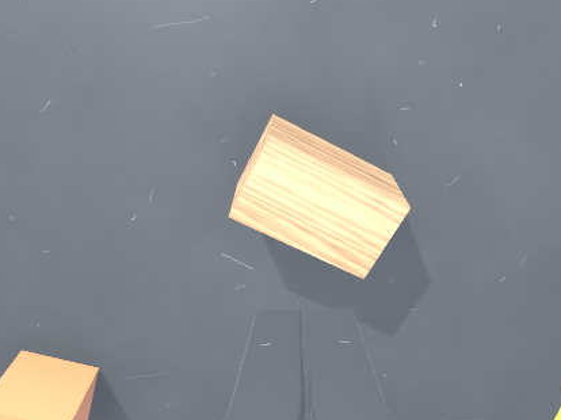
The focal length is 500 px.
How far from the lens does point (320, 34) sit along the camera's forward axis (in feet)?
0.654

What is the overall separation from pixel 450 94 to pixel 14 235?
208mm

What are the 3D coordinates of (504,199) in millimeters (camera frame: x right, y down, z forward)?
(104, -5, 227)

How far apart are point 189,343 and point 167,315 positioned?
0.79 inches

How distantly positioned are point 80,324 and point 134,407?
5.8cm

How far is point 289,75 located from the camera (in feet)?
0.676

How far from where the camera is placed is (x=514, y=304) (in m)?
0.249

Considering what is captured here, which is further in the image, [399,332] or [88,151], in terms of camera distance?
[399,332]

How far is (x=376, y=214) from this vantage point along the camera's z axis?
0.189 m

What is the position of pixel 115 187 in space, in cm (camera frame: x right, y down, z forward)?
(-7.4, -1.0, 22.7)

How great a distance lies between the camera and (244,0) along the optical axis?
19.5cm

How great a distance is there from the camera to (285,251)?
23.9 cm

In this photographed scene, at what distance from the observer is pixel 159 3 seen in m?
0.196

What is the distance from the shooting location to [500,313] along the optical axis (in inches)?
9.90

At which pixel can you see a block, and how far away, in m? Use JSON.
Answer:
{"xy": [319, 198], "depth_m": 0.187}

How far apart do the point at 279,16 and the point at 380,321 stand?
155 millimetres
